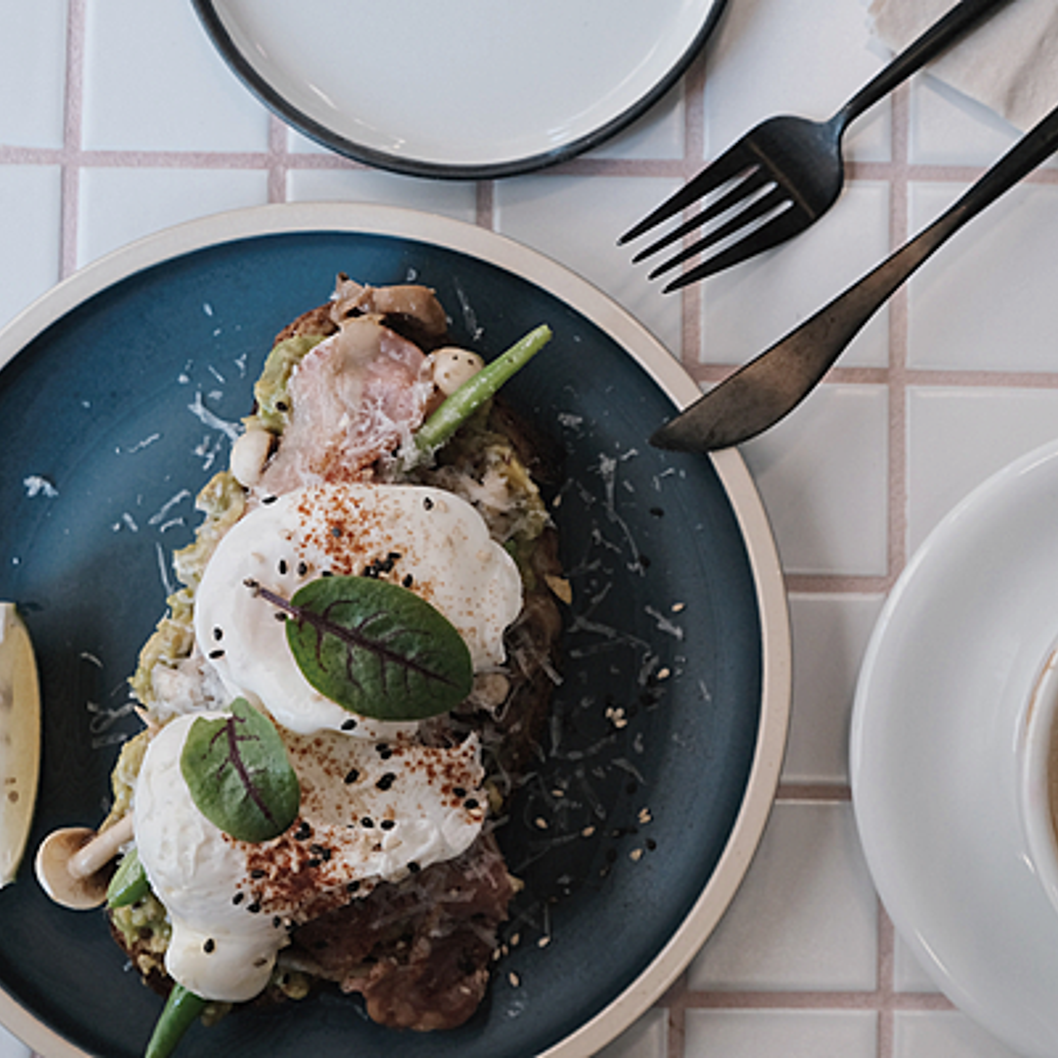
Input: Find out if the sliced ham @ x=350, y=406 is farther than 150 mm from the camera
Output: Yes
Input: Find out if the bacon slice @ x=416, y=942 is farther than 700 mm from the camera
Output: No
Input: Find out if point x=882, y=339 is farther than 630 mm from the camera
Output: No
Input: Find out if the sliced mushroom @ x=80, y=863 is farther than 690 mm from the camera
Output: No
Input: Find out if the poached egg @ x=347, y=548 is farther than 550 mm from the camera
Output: No
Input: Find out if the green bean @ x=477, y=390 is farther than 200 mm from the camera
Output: Yes
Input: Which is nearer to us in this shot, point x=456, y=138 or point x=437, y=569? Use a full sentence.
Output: Of point x=456, y=138 and point x=437, y=569, the shallower in depth is point x=437, y=569.
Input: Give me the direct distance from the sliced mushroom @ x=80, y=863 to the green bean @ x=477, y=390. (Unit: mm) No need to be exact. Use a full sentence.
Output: A straight line from the sliced mushroom @ x=80, y=863 to the green bean @ x=477, y=390 would be 147 mm long.
